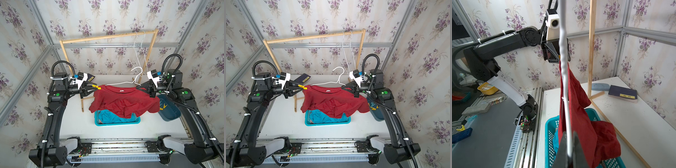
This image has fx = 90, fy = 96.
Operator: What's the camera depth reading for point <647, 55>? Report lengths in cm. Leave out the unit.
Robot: 57.2
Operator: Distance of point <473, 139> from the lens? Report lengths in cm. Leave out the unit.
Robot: 58.1
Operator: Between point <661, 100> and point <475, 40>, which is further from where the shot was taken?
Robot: point <475, 40>
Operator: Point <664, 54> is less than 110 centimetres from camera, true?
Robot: Yep.
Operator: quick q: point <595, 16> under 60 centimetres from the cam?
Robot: Yep.
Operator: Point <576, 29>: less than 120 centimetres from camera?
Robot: Yep.
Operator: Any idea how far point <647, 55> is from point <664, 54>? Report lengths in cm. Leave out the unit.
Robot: 9.5
